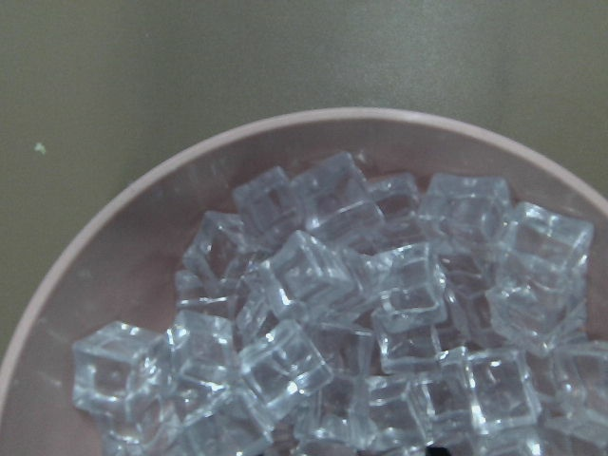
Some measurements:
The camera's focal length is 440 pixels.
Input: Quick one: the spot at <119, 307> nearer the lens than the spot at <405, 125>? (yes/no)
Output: No
